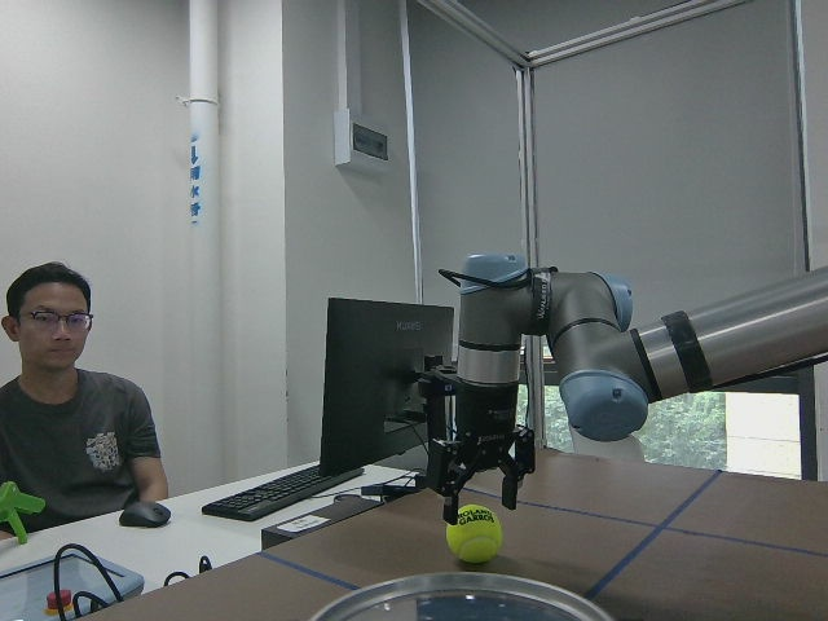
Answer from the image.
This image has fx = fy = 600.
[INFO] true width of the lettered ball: 7 centimeters
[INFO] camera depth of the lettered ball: 72 centimeters
